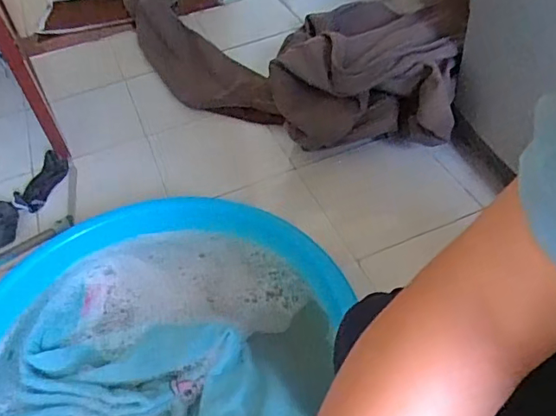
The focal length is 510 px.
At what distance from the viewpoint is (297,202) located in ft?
3.912

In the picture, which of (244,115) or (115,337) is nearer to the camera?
(115,337)

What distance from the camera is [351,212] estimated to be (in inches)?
45.83

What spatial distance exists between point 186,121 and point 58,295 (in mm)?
646

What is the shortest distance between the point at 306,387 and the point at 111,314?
33.4 centimetres

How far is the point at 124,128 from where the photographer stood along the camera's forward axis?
1.267m

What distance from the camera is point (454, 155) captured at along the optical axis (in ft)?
3.669

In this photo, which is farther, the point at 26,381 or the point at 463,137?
the point at 463,137

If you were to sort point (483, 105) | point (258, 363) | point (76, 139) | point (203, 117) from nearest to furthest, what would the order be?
point (258, 363) → point (483, 105) → point (76, 139) → point (203, 117)

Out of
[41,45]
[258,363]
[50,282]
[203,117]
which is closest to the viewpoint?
[258,363]

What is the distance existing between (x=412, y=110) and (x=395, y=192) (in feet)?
0.599

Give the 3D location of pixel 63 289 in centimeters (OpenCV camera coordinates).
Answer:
(-36.0, 13.7, 84.7)

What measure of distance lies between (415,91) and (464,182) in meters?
0.224

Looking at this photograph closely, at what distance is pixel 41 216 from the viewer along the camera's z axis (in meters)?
1.147

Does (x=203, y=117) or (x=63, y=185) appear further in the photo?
(x=203, y=117)

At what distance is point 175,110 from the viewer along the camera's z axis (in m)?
1.324

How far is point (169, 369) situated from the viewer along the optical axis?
2.441 ft

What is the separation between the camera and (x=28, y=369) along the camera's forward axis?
75.5 centimetres

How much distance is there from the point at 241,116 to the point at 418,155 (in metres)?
0.469

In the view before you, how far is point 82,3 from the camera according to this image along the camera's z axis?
1.845 meters

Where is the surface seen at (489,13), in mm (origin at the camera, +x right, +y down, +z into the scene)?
(416, -383, 1017)

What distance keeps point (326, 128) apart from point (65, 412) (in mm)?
753

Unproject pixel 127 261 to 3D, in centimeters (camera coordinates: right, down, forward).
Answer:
(-26.2, 9.4, 88.3)
